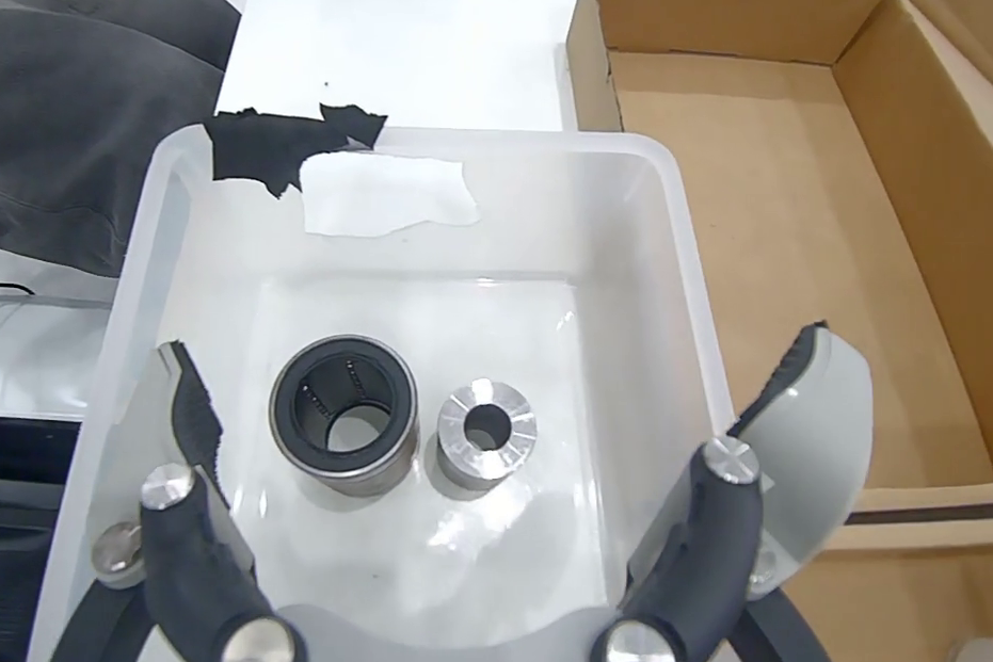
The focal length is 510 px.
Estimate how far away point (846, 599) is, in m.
0.220
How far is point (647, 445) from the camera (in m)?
0.199
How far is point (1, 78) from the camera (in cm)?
35.5
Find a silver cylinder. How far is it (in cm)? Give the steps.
Pixel: (486, 422)
Opposite edges: (438, 460), (528, 404)
Apparent span = √((528 - 438)² + (460 - 404)²) = 106 px
Physical span ≈ 4.1 cm
Depth = focal length × physical span / apparent span = 510 × 4.1 / 106 = 19.7 cm
